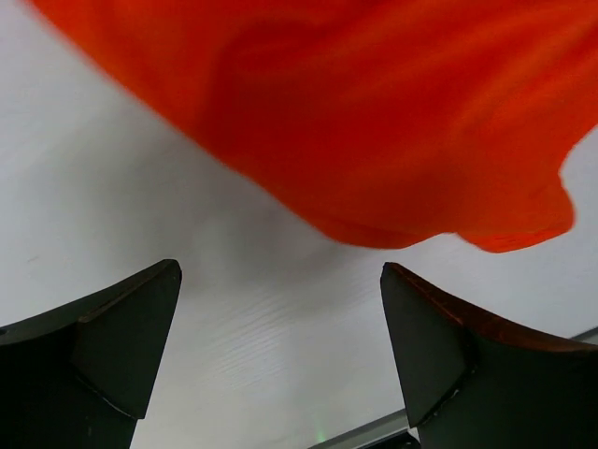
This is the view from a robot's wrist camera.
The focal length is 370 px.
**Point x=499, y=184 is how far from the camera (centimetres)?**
16 cm

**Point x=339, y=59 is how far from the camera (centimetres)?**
12 cm

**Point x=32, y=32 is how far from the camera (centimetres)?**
11 cm

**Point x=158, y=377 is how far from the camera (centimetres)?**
23 cm

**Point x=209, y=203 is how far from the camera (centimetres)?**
16 cm

